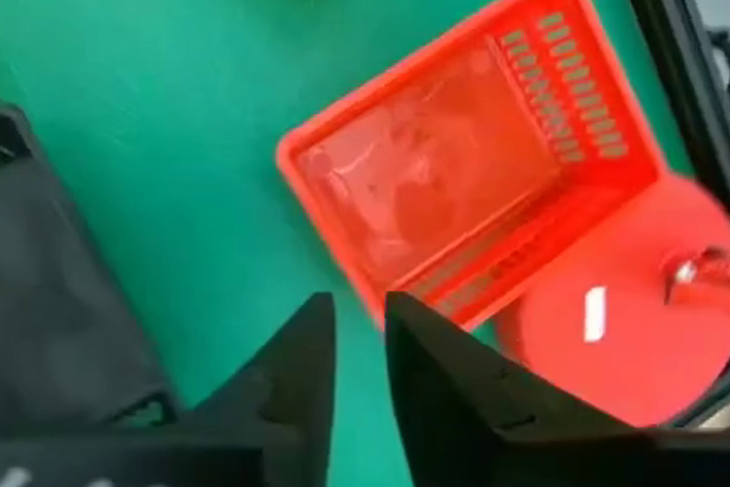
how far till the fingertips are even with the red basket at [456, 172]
I'd say 17.0 cm.
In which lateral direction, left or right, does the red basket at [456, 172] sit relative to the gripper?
It's right for the red basket at [456, 172].
